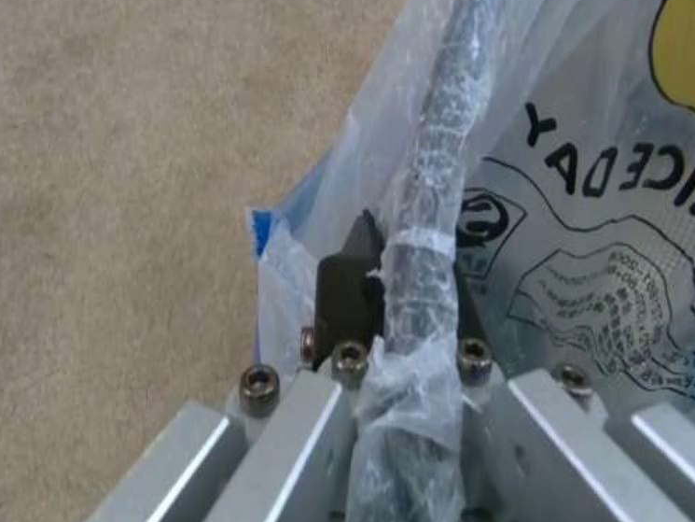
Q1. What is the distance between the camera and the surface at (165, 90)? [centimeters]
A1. Roughly 43.8 cm.

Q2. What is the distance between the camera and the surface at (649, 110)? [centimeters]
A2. Roughly 18.7 cm.

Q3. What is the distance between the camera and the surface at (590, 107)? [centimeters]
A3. Roughly 18.9 cm.

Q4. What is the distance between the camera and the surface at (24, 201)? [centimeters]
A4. Roughly 38.5 cm.

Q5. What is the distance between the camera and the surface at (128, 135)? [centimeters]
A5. Roughly 41.6 cm.

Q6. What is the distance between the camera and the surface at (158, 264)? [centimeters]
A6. Roughly 38.2 cm.

